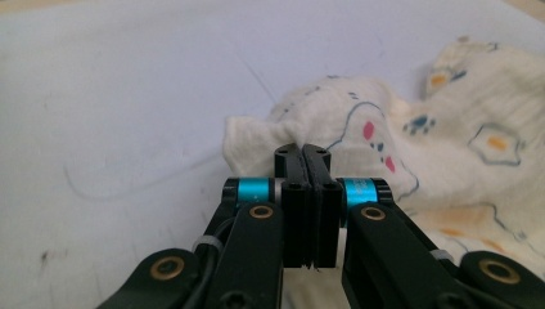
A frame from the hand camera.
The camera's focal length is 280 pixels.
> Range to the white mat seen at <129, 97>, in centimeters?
Maybe 20.6 centimeters.
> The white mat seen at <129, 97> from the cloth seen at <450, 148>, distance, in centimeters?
It comes to 22.0 centimeters.
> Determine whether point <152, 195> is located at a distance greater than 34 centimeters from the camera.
no
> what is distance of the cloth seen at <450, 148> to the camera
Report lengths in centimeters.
Close to 16.7 centimeters.
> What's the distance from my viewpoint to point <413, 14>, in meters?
It's about 0.299 meters away.
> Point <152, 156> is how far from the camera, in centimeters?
I'd estimate 17.9 centimeters.
